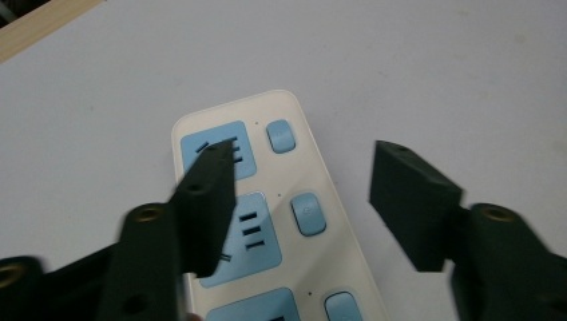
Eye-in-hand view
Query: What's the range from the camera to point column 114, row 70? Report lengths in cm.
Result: 22.3 cm
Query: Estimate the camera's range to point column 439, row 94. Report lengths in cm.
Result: 18.7 cm
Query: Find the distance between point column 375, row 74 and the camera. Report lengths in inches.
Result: 7.9 in
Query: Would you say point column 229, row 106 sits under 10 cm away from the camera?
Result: no
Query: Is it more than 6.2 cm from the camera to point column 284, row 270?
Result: yes
